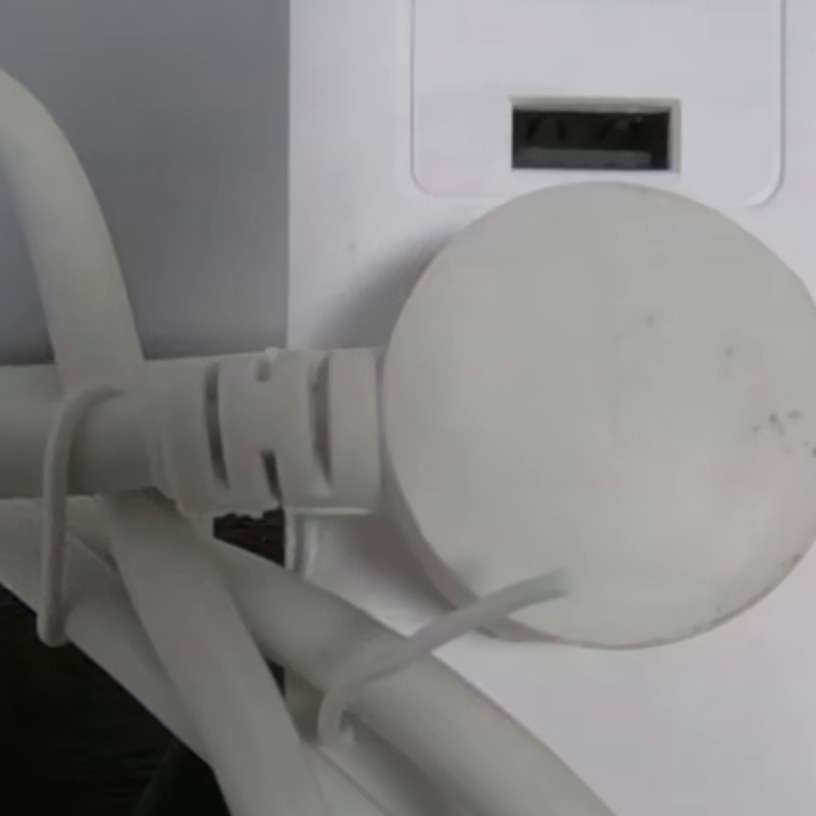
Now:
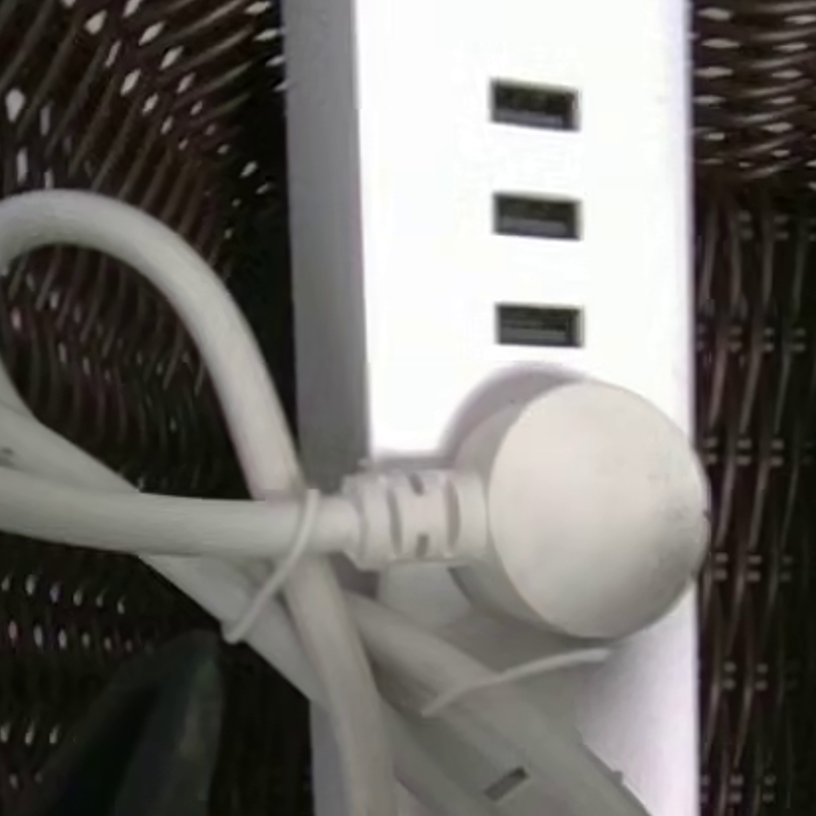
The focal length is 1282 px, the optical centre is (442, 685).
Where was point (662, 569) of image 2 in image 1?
moved
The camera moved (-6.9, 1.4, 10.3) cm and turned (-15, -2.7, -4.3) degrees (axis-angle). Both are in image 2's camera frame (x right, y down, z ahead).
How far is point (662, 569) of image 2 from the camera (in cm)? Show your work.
Same point in image 1: it moved, so can't triangulate
Depth ~ 17.4 cm
